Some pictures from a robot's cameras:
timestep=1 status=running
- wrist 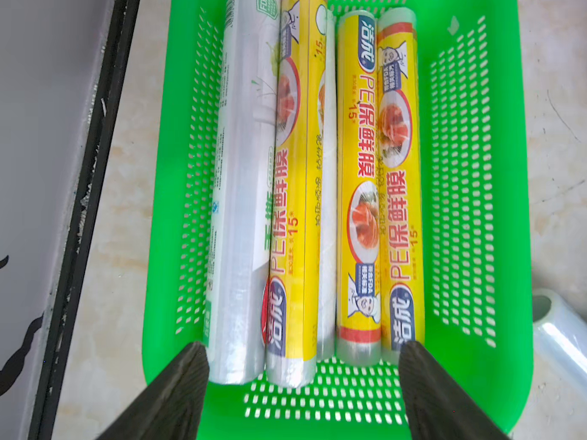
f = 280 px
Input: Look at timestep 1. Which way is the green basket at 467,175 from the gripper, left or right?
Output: right
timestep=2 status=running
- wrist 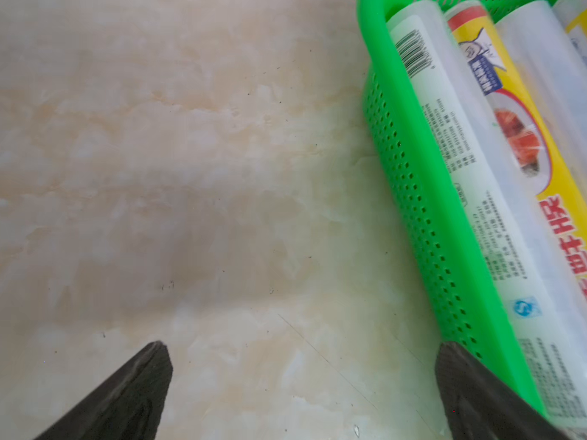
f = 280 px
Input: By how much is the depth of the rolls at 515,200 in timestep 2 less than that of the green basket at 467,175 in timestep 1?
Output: 3.5 inches
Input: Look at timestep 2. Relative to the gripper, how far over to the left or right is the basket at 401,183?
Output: 2.8 inches right
